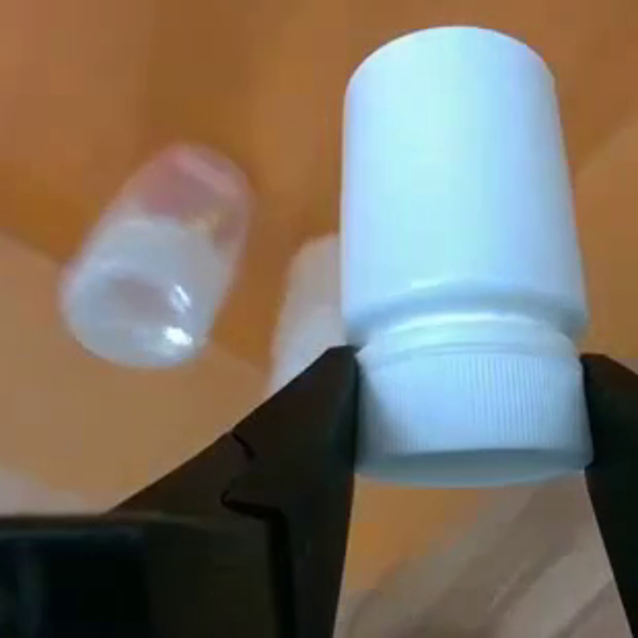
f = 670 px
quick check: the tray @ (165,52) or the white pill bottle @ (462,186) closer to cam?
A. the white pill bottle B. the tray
A
